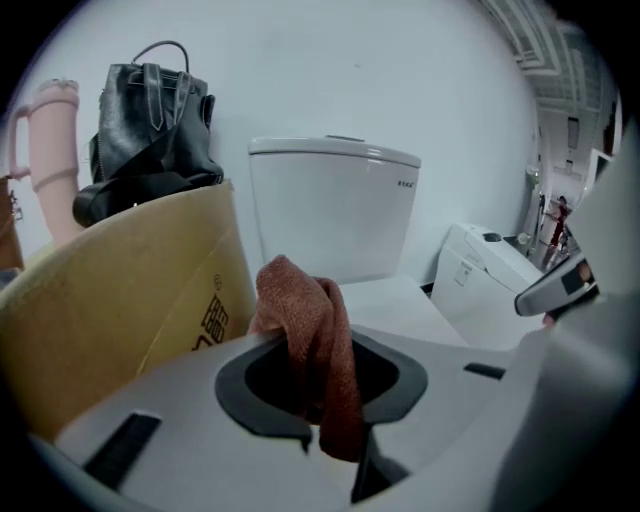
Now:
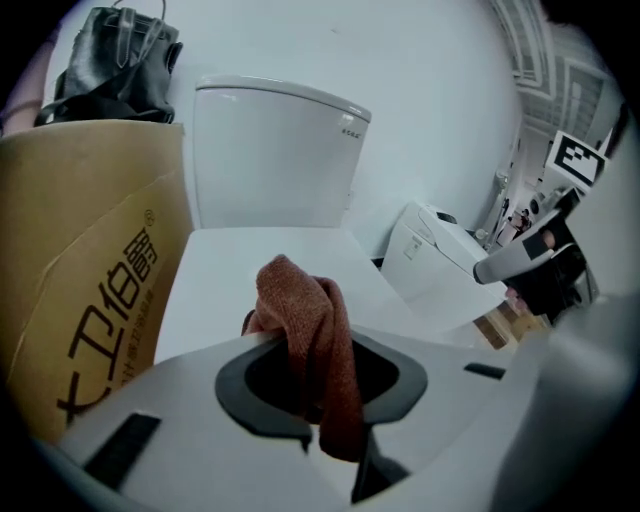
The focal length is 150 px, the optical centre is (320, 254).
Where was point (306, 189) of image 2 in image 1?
[367, 244]
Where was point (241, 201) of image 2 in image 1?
[308, 263]
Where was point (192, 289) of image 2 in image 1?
hidden
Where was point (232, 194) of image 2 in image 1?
[299, 257]
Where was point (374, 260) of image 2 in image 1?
[423, 287]
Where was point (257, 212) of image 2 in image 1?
[323, 271]
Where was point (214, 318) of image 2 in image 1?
hidden
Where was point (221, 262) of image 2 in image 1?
hidden
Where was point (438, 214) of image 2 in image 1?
[484, 236]
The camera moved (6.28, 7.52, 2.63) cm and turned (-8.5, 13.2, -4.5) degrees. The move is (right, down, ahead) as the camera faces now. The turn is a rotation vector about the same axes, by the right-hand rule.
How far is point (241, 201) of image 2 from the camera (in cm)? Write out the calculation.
In image 1: (308, 263)
Lens distortion: too large to triangulate
Estimated depth ~ 27.6 cm
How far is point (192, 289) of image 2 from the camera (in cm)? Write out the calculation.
In image 1: hidden, so can't triangulate
Estimated depth ~ 16.6 cm
